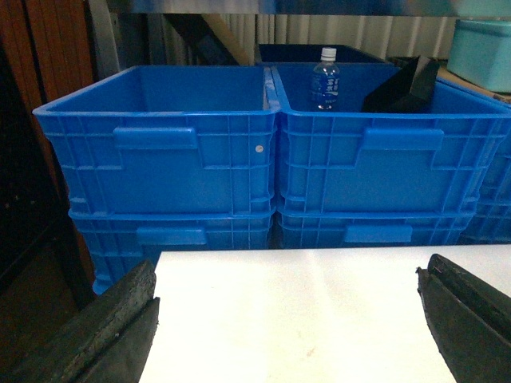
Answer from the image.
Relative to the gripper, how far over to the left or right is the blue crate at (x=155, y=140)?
Left: 140 mm
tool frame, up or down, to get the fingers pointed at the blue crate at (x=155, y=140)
Down
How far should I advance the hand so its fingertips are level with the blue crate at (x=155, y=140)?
308 mm
